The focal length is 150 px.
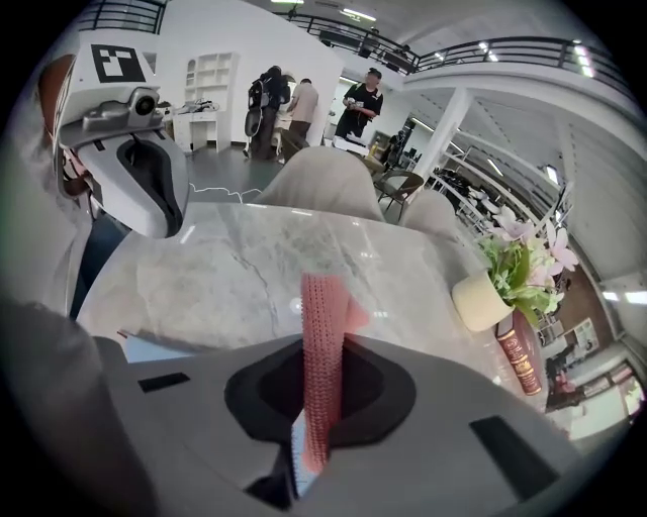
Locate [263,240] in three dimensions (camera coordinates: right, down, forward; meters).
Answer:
(-0.088, -0.022, 0.203)

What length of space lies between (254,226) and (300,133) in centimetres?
266.6

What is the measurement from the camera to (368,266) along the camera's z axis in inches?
8.89

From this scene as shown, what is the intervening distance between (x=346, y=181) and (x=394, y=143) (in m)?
4.723

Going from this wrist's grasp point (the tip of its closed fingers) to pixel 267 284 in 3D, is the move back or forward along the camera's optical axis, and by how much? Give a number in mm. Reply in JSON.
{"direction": "forward", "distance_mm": 57}

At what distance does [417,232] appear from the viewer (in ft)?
1.155

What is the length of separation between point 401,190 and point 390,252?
1.814m

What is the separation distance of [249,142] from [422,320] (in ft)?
10.355

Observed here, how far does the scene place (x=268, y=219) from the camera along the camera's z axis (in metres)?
0.233

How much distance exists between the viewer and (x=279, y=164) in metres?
2.364

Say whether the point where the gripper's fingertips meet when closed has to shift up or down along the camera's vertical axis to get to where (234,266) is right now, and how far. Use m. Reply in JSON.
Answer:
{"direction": "up", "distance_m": 0.041}

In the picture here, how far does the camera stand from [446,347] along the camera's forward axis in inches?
6.46

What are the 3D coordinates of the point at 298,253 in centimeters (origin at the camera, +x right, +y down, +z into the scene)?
(-3.7, -0.3, 20.5)

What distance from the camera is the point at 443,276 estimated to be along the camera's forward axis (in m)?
0.269

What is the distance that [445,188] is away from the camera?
219.6cm

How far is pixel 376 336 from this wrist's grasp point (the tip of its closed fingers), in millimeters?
90

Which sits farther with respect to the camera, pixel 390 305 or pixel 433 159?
pixel 433 159

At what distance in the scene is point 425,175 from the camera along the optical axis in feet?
7.607

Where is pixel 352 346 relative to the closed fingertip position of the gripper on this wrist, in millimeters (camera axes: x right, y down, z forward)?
(22, -1, -28)

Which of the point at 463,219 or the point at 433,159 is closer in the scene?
the point at 433,159

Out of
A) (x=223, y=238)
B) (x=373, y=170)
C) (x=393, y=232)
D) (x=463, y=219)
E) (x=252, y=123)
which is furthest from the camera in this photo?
(x=463, y=219)

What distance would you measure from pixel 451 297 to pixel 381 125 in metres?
5.422

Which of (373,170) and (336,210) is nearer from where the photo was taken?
(336,210)

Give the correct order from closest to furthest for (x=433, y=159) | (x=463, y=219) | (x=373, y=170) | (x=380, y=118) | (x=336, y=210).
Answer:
(x=336, y=210) < (x=373, y=170) < (x=433, y=159) < (x=463, y=219) < (x=380, y=118)

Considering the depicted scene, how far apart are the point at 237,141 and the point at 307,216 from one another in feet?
11.844

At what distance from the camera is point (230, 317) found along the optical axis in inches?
5.08

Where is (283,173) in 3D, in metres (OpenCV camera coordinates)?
(-0.132, -0.258, 0.429)
